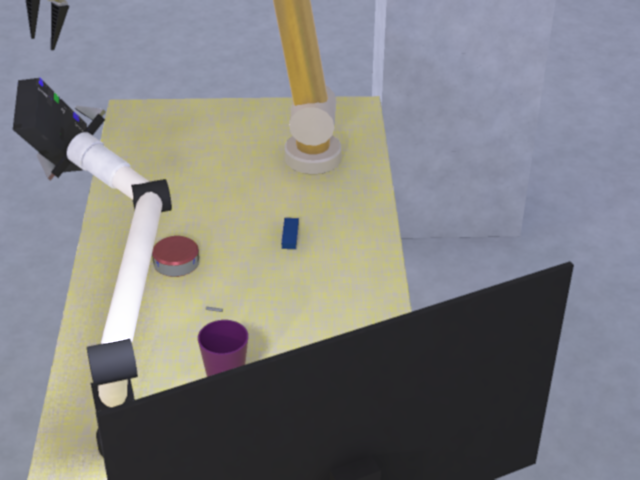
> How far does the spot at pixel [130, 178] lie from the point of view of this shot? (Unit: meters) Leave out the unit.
1.81
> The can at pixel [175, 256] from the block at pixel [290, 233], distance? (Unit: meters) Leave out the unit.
0.23
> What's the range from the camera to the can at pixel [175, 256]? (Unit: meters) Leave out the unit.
2.01
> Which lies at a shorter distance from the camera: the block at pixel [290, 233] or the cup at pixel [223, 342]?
cup
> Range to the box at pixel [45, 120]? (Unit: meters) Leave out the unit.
1.84
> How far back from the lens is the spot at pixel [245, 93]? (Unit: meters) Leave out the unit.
4.22
